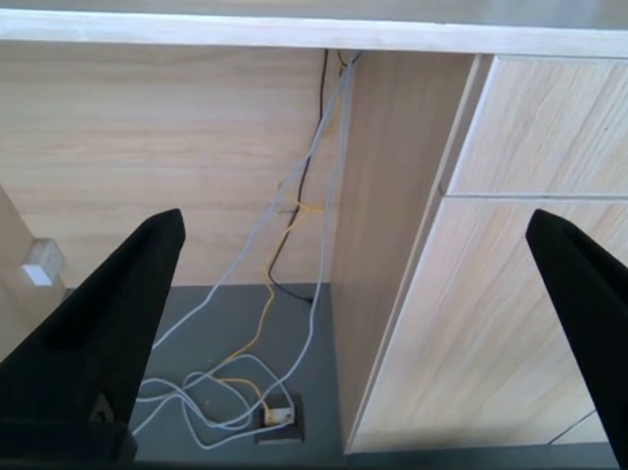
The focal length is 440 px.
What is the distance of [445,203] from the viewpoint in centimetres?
39.9

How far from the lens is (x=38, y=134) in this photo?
93.0 cm

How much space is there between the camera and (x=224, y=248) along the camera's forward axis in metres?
1.190

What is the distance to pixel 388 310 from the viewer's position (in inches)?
22.38

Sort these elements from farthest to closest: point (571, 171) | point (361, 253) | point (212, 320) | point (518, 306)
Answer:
point (212, 320), point (361, 253), point (518, 306), point (571, 171)

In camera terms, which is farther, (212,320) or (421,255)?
(212,320)

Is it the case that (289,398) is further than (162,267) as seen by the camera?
Yes

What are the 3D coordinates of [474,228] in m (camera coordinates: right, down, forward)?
(0.151, -0.005, 0.426)

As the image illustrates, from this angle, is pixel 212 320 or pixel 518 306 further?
pixel 212 320

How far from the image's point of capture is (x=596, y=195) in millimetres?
400

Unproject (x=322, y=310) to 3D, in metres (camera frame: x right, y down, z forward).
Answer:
(0.024, 0.212, 1.251)

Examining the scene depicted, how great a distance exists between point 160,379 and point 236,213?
1.482 ft

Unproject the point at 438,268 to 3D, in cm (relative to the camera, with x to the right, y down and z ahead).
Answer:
(13.1, 3.7, 47.2)

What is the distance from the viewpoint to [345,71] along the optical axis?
798 mm

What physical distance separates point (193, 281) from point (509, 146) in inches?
42.36

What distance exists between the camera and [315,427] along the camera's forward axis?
3.500 ft

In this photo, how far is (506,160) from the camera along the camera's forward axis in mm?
365

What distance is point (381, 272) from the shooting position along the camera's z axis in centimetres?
61.9

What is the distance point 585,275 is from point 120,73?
896 millimetres

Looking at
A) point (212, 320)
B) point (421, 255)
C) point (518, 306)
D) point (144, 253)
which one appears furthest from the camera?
point (212, 320)

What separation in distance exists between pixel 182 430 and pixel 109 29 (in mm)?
992

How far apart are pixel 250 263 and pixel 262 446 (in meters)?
0.455

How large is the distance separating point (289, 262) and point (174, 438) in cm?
50.4
